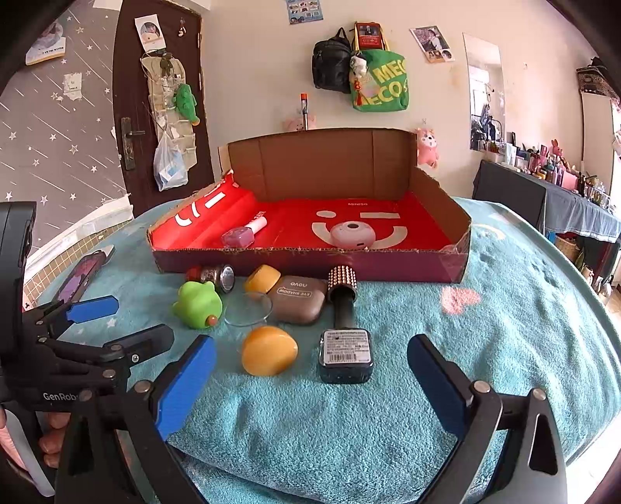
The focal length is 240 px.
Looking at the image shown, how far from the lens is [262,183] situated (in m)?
0.445

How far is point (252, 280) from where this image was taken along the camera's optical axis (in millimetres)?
204

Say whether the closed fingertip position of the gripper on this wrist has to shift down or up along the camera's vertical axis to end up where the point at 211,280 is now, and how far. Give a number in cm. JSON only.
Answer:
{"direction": "up", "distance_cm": 2.5}

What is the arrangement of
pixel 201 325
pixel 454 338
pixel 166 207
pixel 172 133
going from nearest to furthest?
pixel 454 338, pixel 201 325, pixel 166 207, pixel 172 133

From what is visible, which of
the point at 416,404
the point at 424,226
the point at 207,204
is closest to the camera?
the point at 416,404

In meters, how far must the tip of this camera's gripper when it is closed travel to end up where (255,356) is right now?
0.041

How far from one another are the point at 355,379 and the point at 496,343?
0.121 meters

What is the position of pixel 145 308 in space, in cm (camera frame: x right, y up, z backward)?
(-18.2, -4.3, -21.3)

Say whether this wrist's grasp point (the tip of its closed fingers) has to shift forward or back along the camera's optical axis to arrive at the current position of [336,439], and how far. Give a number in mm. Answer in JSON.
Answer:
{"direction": "back", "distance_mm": 21}

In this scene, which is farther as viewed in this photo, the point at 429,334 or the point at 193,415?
the point at 429,334

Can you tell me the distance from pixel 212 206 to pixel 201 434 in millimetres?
353

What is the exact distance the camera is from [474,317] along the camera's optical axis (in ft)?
0.557

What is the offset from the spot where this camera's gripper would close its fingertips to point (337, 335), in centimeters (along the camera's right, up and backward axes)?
(1.6, -0.7, -2.3)

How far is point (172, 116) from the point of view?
91.8cm

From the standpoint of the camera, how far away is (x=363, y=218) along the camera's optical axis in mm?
366

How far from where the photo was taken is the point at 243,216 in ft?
1.323

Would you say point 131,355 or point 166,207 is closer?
point 131,355

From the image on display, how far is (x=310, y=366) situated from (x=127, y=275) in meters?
0.305

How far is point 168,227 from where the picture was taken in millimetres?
277

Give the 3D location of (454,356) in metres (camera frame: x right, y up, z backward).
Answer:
(0.105, -0.064, -0.143)

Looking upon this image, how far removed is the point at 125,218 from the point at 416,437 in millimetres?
1086

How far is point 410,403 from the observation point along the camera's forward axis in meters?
0.121

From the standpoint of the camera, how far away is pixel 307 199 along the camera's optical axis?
45.0cm

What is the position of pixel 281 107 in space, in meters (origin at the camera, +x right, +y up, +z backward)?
(-0.179, 0.984, -1.197)

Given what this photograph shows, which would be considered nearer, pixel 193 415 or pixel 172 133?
pixel 193 415

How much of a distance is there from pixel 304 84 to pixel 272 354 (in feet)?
4.904

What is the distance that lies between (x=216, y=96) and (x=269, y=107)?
400 mm
